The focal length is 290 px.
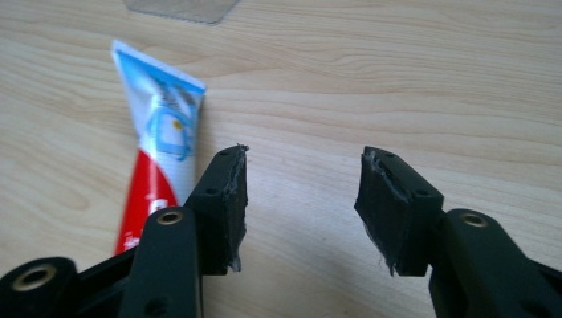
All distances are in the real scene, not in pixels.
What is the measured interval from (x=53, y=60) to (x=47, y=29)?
0.051 metres

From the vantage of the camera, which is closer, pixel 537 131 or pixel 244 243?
pixel 244 243

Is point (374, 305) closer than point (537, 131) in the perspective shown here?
Yes

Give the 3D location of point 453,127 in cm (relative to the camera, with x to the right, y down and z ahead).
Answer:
(10.0, -1.8, 16.5)

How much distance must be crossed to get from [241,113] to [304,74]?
5.2 centimetres

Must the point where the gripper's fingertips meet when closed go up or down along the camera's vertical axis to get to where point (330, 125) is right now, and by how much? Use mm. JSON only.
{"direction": "up", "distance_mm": 27}

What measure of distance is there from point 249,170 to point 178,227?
0.096 metres

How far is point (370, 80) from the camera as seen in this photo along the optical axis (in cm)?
19.1

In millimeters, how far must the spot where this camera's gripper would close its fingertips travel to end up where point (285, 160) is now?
50

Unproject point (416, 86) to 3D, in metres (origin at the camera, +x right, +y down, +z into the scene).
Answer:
(0.088, -0.046, 0.184)

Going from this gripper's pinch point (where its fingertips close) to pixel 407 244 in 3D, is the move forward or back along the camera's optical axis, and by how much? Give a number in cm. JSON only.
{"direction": "back", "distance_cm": 3.9}

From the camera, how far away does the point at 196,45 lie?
22.6cm

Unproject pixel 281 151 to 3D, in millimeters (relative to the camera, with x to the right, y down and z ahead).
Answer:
(1, -4, 165)

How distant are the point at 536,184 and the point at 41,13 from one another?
1.339ft

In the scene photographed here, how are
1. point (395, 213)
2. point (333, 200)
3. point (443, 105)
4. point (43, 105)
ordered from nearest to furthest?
1. point (395, 213)
2. point (333, 200)
3. point (443, 105)
4. point (43, 105)

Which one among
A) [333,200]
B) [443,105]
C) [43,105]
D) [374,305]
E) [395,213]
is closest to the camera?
[395,213]

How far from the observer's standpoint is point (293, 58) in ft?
0.684

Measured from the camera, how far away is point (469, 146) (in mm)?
158

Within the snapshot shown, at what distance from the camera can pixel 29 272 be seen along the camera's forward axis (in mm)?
54

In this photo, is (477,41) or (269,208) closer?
(269,208)

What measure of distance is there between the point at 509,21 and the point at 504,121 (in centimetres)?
10.1

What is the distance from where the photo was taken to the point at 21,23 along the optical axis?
0.876 ft

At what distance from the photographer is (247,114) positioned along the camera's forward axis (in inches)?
7.19

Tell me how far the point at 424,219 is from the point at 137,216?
0.098 m

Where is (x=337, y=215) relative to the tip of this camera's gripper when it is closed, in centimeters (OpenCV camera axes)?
(1.9, 2.1, 3.0)

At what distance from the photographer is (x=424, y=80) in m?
0.187

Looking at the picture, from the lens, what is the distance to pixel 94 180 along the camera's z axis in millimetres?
164
